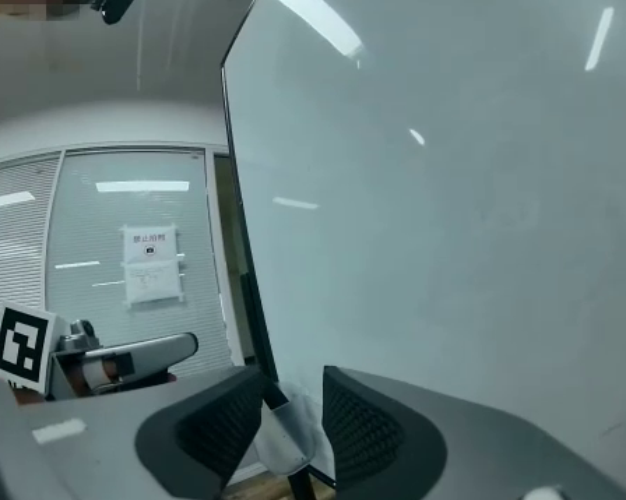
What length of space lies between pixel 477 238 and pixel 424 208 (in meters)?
0.038

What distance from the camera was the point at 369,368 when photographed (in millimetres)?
162

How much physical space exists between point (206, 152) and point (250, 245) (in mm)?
1553

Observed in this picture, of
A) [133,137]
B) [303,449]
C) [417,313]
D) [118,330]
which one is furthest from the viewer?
[133,137]

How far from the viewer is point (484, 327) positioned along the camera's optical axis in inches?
3.97

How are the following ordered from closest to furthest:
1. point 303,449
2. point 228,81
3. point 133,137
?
point 303,449, point 228,81, point 133,137

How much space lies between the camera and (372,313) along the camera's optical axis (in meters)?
0.161

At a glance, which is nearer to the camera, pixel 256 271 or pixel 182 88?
pixel 256 271

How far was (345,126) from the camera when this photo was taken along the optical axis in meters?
0.173

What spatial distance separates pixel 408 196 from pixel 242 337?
1340mm

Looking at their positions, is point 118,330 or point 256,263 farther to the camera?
point 118,330

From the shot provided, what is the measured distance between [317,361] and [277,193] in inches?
7.97

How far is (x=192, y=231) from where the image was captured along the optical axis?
1.252 metres

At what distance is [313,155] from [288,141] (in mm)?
54

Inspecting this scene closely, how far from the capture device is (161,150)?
1.285 metres

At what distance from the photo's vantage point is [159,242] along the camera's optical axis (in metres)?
1.107

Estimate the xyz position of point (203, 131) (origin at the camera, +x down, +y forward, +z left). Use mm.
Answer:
(-999, 1516, 884)

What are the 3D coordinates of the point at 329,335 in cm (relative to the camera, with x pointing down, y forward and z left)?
(8.4, 19.8, -1.7)

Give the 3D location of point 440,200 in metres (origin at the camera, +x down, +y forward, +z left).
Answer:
(-0.032, 0.121, -0.079)

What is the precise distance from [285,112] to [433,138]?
0.187 metres

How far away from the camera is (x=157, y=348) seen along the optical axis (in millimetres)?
132

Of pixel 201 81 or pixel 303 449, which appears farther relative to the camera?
pixel 201 81

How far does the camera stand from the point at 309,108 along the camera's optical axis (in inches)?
8.10
